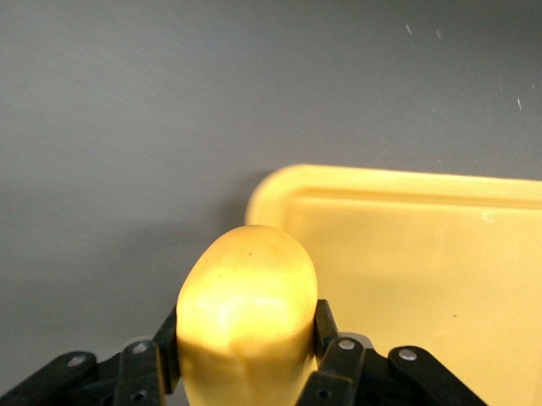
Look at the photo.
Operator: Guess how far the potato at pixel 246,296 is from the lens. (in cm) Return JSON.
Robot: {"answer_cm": 12.4}
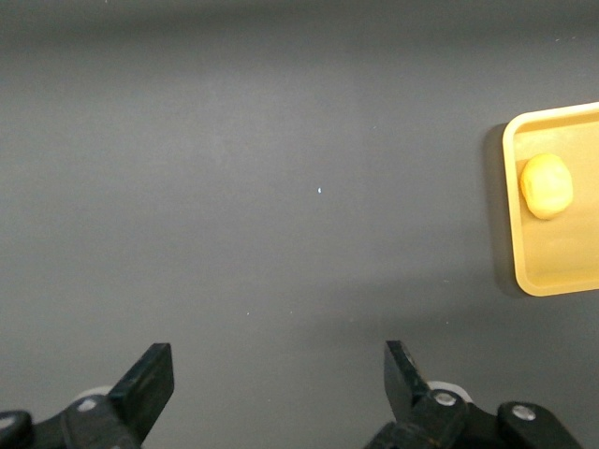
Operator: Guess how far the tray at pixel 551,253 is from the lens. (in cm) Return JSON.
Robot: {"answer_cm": 54.0}
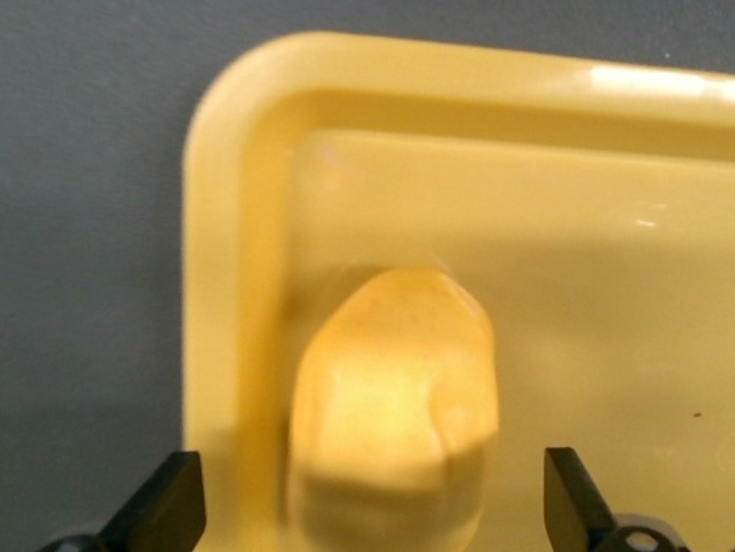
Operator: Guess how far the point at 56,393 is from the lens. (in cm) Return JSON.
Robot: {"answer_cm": 20.3}
